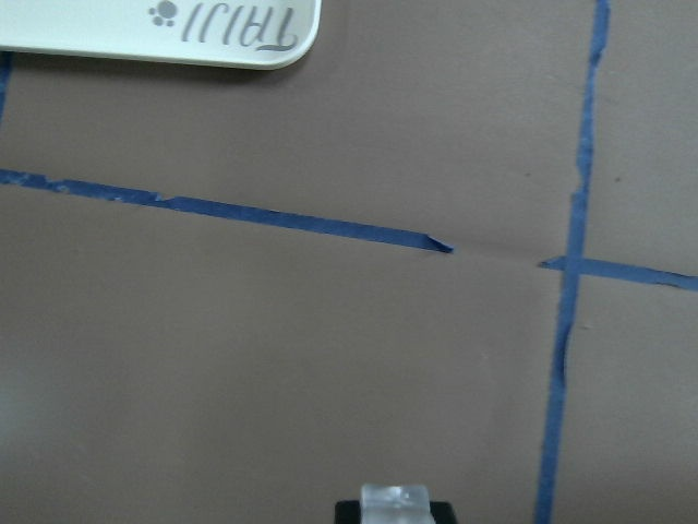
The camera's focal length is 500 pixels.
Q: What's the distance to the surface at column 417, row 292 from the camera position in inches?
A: 12.4
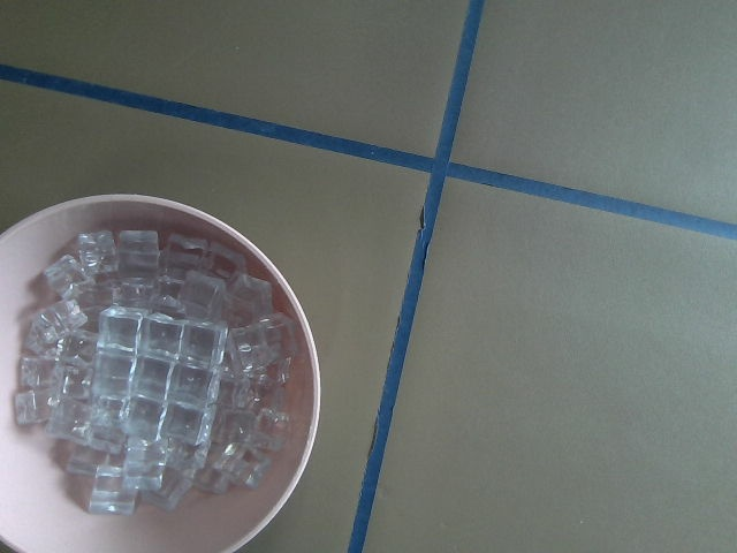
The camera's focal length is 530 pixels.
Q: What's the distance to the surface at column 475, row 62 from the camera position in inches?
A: 14.4
